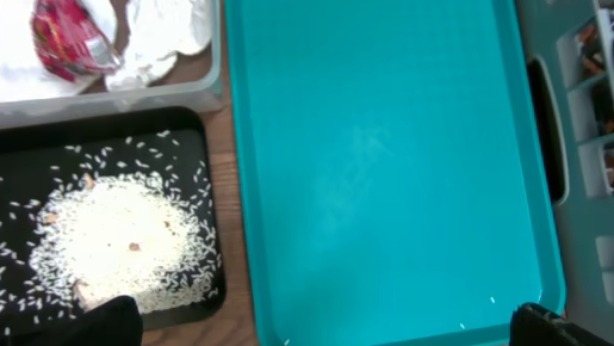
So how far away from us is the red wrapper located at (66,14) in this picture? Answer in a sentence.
From the lens, the red wrapper located at (66,14) is about 14.6 inches away.
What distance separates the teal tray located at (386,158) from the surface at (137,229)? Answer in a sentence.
A string stretched from the teal tray located at (386,158) to the surface at (137,229) would measure 9.9 inches.
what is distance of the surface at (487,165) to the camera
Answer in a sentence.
The surface at (487,165) has a depth from the camera of 15.5 inches.
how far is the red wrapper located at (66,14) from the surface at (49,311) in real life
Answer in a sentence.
Between the surface at (49,311) and the red wrapper located at (66,14), the distance is 10.7 inches.
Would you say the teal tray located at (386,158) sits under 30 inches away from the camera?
yep
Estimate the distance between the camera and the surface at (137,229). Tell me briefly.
The scene depth at the surface at (137,229) is 14.6 inches.
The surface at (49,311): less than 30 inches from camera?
yep
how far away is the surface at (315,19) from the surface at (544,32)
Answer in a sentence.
The surface at (544,32) and the surface at (315,19) sit about 9.1 inches from each other.
